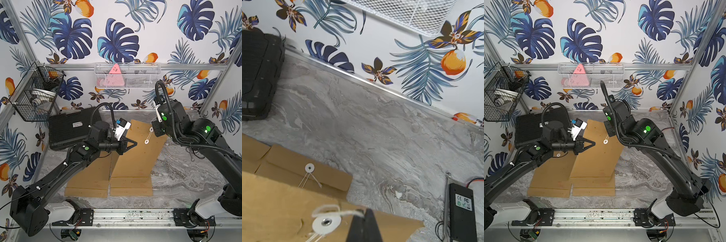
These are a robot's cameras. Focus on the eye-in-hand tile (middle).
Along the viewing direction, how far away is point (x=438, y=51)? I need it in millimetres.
Estimated at 521 mm.
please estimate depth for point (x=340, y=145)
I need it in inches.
Looks like 21.0 in.
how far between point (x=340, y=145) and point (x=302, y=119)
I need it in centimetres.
About 14.4 cm.
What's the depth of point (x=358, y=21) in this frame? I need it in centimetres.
About 53.3 cm.
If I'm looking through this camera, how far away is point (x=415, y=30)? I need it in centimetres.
The depth is 35.6 cm.
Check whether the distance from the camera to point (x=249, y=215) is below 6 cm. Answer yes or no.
No.
